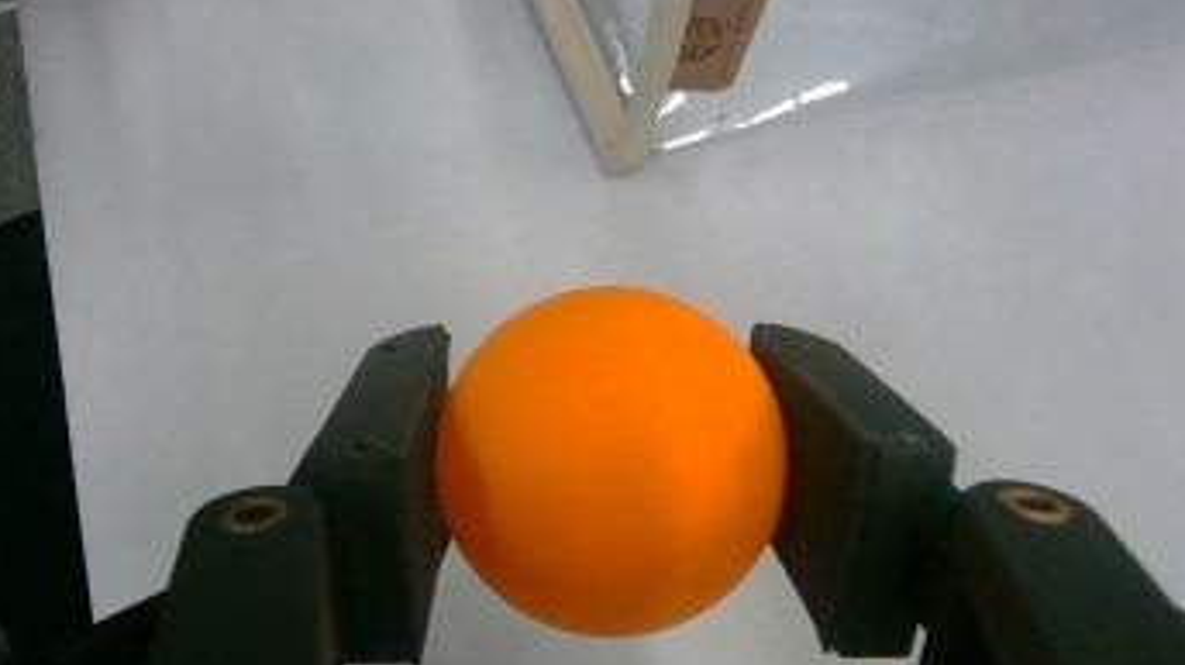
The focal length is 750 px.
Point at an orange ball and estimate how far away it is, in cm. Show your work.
Pixel: (611, 435)
Endpoints: (489, 337), (735, 583)
Size in the image = sqrt((735 - 489)^2 + (583 - 337)^2) = 348 px
Actual size ≈ 4.2 cm
Depth = focal length * actual size / size in the image = 750 * 4.2 / 348 = 9.1 cm
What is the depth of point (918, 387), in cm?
19.0
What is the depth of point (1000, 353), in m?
0.19
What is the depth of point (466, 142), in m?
0.21
